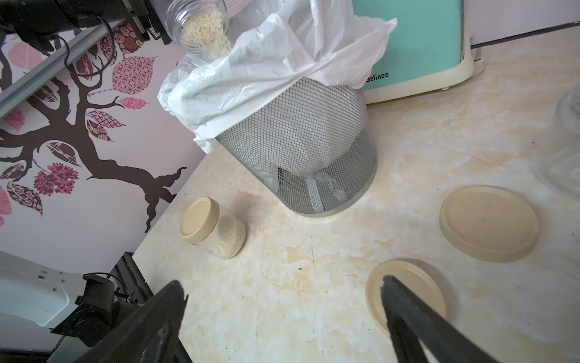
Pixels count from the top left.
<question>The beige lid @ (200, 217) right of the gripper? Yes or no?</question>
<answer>no</answer>
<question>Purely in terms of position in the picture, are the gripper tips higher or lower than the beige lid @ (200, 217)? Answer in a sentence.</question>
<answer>The gripper tips are lower in the picture.</answer>
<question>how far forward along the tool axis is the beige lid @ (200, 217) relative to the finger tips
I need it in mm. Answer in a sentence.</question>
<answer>The fingertips would draw even with the beige lid @ (200, 217) after a forward move of 240 mm.</answer>
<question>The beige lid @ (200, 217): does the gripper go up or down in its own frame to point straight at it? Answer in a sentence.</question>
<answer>In gripper coordinates, pointing straight at the beige lid @ (200, 217) requires the gripper to move down.</answer>
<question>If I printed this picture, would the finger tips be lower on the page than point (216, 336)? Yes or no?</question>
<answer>No.</answer>
